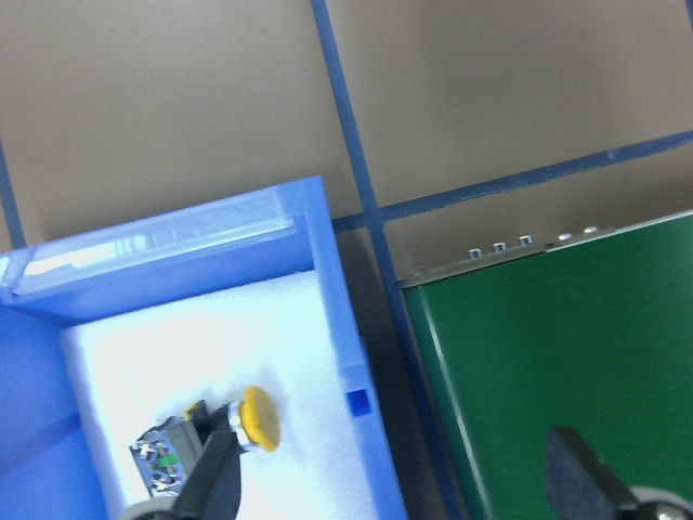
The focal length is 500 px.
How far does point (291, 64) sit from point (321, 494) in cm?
27.9

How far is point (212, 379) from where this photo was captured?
1.021ft

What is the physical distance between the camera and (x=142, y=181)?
33.9 cm

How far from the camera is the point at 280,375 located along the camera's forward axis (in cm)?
31.1

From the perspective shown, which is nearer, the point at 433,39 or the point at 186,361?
the point at 186,361

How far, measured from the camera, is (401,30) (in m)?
0.339

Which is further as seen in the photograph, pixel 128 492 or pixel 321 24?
pixel 321 24

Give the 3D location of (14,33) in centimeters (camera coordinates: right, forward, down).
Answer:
(-22.9, 34.1, -15.7)

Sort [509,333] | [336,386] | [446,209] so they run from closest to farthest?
1. [509,333]
2. [336,386]
3. [446,209]

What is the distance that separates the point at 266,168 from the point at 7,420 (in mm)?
206

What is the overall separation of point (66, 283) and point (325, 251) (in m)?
0.147

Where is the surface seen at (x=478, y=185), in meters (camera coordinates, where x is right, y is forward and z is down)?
(0.087, 0.338, -0.051)

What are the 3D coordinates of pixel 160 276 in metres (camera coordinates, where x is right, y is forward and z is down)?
(-0.107, 0.284, 0.008)

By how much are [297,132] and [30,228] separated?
0.627 feet

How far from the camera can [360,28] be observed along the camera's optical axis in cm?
34.0

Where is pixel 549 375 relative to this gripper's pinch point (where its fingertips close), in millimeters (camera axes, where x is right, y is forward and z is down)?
(94, 106, 3)

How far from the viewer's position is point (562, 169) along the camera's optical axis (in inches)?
13.29

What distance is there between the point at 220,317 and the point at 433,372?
0.440 feet

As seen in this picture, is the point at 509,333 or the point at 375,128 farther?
the point at 375,128

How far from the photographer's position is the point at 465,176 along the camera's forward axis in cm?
33.8

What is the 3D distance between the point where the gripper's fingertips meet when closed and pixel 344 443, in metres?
0.160

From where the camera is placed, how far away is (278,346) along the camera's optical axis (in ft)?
1.020

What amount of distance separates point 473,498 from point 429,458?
0.228 ft

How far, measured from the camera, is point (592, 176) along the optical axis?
13.29 inches

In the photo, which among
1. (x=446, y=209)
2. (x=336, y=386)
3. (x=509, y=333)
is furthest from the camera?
(x=446, y=209)

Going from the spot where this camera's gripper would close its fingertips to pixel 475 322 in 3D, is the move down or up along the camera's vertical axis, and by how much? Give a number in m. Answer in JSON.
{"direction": "up", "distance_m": 0.025}

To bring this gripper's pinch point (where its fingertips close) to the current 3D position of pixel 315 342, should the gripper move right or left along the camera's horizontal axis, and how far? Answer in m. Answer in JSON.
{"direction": "left", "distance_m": 0.033}
